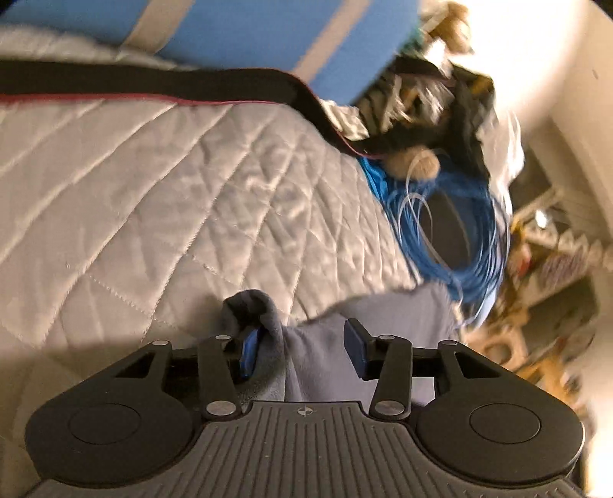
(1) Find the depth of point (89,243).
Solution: Approximately 11.8 centimetres.
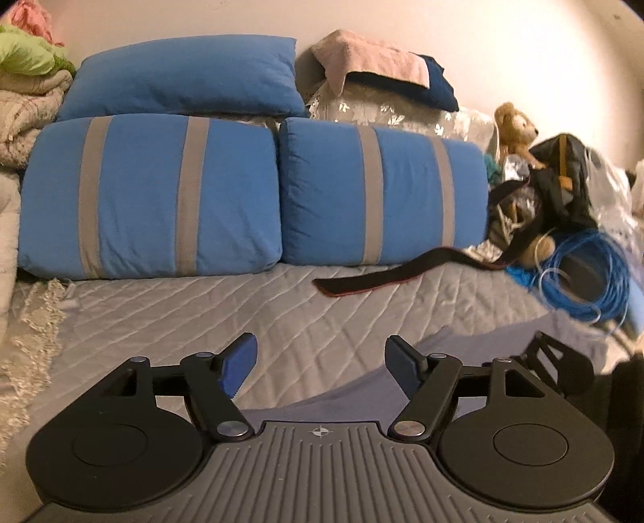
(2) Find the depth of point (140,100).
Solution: Approximately 49.6 centimetres.
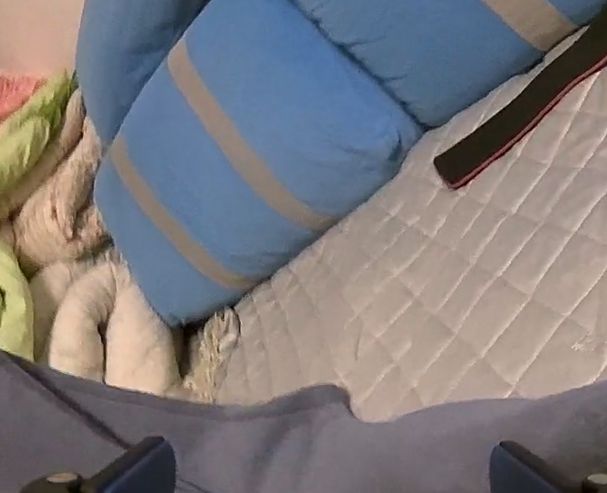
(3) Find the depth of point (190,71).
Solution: Approximately 70.2 centimetres.
